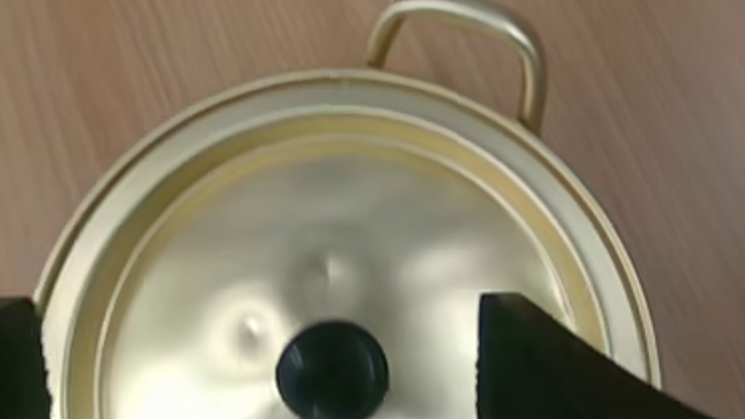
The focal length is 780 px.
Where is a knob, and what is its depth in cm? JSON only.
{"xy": [330, 376], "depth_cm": 18.2}
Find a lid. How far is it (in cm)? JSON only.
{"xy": [292, 252], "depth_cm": 22.1}
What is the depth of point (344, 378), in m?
0.182
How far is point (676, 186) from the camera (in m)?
0.282
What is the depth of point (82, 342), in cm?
22.0
